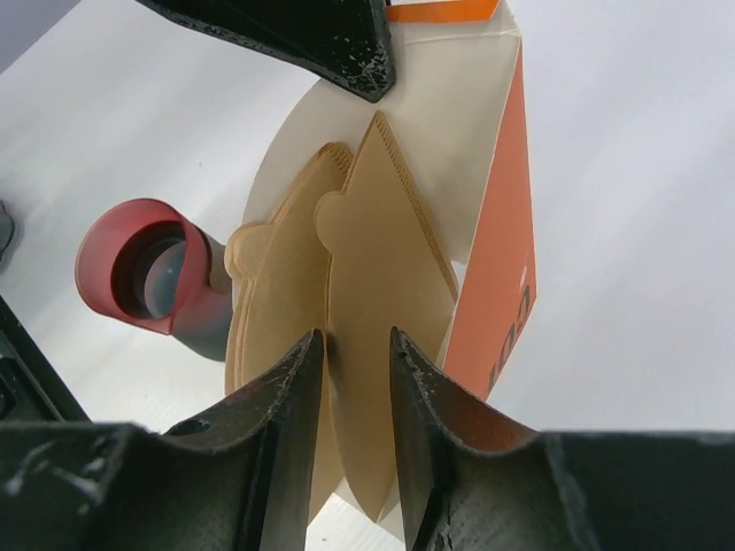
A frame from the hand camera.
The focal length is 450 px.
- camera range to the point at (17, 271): 42.7 centimetres
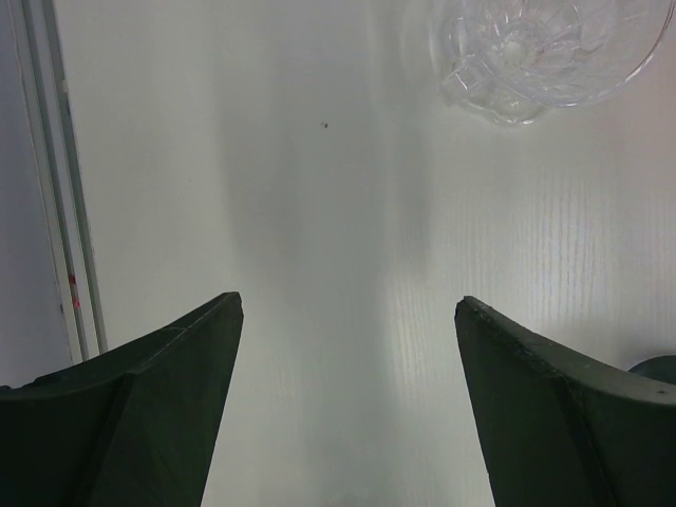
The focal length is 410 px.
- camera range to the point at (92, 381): 7.1 centimetres
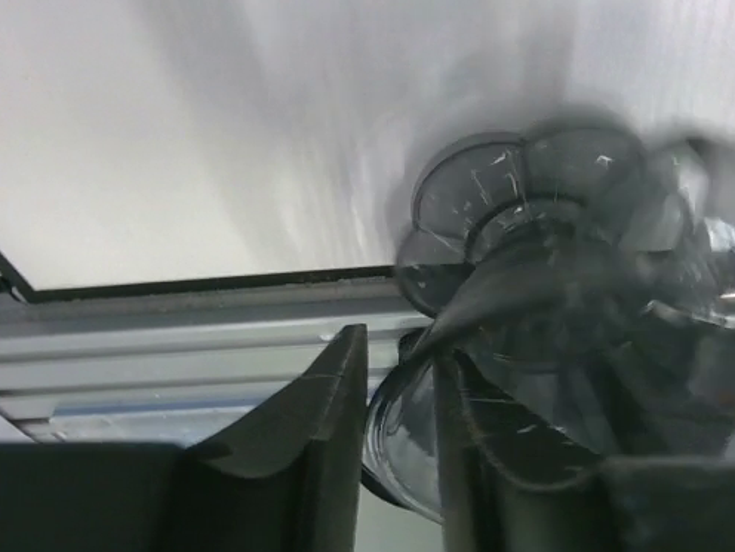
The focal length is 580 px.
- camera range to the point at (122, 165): 18.1 centimetres
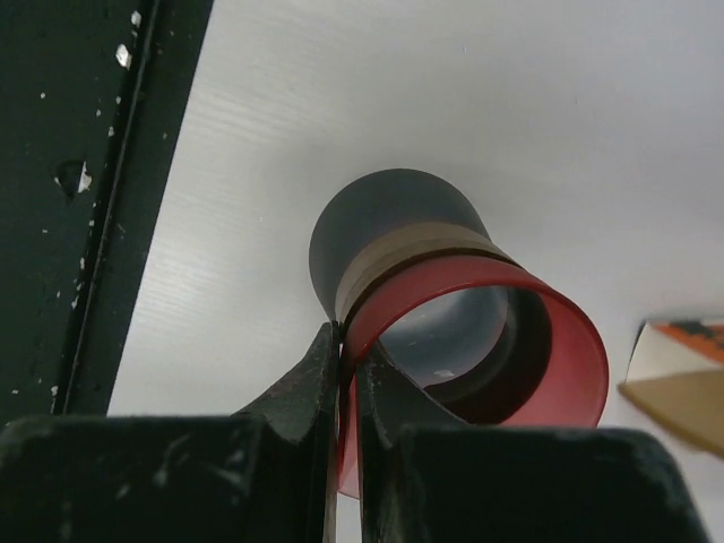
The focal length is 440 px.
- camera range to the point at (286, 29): 22.0 centimetres
